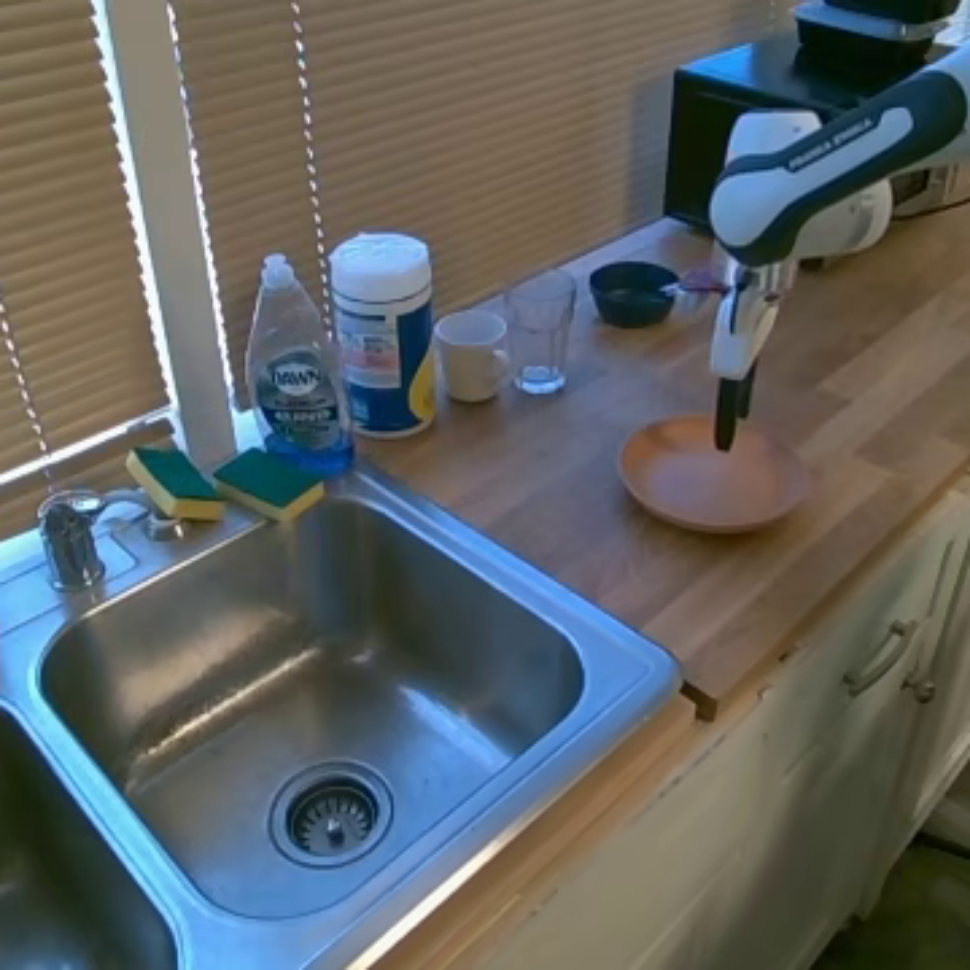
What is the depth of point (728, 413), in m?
1.126
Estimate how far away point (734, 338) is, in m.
1.053
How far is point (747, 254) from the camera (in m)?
0.961
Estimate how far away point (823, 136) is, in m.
0.885
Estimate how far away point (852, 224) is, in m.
0.977
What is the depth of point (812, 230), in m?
0.950
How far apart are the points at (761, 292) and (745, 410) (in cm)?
17.6
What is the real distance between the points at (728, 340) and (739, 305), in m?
0.035
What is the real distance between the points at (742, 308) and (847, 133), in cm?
22.9
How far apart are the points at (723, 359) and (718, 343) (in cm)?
1.7
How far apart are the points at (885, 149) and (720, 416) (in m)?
0.368
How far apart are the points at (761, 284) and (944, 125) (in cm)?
29.8
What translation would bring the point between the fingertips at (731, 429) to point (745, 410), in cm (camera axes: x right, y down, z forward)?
2.2, -1.9, 3.0
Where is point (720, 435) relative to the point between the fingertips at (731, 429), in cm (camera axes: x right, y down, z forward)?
-2.2, 0.3, -4.5
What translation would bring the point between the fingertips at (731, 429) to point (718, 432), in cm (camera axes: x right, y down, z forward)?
-2.5, 0.0, -4.5
